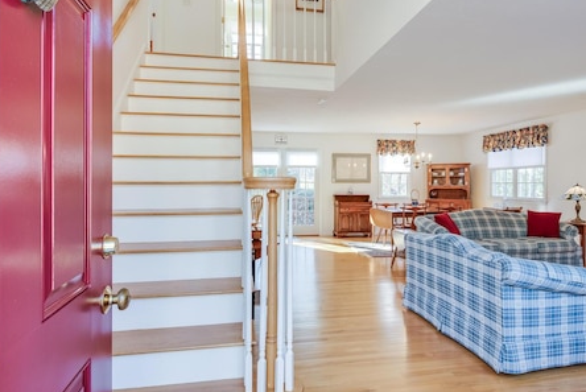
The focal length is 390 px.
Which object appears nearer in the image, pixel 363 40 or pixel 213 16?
pixel 363 40

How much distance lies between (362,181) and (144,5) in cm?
599

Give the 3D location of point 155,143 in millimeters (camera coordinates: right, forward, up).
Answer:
(-1087, 3142, 420)

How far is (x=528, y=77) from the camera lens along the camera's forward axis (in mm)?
4210

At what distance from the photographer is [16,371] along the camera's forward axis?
0.57m

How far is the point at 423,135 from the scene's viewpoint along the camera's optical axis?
9306mm

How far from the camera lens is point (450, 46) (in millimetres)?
3283

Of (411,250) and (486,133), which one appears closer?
(411,250)

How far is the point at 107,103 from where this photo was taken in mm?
994

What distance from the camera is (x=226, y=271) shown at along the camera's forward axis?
7.49ft

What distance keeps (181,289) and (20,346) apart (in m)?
1.52

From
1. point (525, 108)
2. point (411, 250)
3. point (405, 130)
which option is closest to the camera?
point (411, 250)

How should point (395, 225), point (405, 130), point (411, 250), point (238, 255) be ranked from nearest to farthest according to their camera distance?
point (238, 255) < point (411, 250) < point (395, 225) < point (405, 130)

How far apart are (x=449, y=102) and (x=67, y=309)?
576 cm

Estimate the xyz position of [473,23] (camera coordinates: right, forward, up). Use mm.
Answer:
(1305, 2777, 1251)

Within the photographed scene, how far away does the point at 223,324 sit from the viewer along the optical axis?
6.76 feet

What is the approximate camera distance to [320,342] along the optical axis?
2.99m

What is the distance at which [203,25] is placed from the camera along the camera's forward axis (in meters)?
6.25

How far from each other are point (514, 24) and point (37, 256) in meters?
3.24

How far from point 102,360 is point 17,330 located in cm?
44

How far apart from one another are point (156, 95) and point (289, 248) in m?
2.60

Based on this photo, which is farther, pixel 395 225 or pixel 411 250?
pixel 395 225

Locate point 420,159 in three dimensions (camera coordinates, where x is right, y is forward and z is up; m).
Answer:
(2.67, 8.11, 0.78)
